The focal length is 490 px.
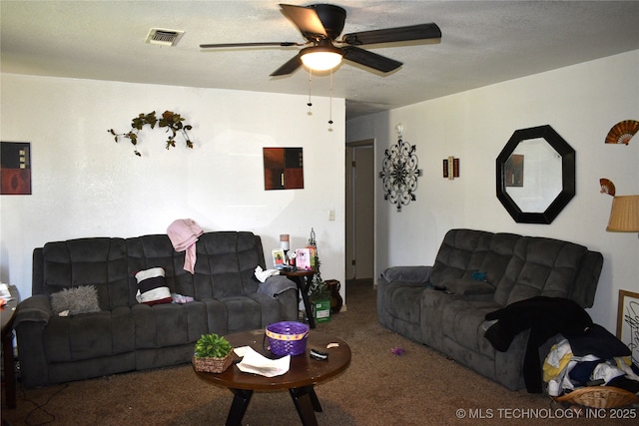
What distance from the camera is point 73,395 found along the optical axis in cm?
341

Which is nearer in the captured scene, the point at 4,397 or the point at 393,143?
the point at 4,397

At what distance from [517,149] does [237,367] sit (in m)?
3.33

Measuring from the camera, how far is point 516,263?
13.6 feet

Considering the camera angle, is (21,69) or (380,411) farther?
(21,69)

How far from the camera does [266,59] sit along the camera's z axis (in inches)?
152

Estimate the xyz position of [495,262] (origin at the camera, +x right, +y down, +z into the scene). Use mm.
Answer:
(1575, 446, 4398)

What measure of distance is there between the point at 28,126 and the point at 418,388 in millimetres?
3900

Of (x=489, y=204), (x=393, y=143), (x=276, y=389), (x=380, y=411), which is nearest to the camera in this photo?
(x=276, y=389)

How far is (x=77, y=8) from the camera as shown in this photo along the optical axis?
108 inches

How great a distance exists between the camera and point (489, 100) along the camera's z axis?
4879 millimetres

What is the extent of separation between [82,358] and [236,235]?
174cm

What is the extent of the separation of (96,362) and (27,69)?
2468mm

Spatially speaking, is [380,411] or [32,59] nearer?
[380,411]

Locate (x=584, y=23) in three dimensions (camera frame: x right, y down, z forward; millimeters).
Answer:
(1639, -1173, 3043)

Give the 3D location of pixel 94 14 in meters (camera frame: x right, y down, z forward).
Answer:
(-1.29, -1.14, 2.83)

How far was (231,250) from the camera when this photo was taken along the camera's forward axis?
4723 millimetres

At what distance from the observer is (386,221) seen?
6.57m

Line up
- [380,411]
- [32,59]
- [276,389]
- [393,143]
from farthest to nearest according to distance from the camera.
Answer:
1. [393,143]
2. [32,59]
3. [380,411]
4. [276,389]

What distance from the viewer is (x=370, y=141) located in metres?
6.90

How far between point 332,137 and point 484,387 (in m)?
3.12

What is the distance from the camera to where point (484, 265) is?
14.7 feet

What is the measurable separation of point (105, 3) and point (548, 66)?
340 centimetres
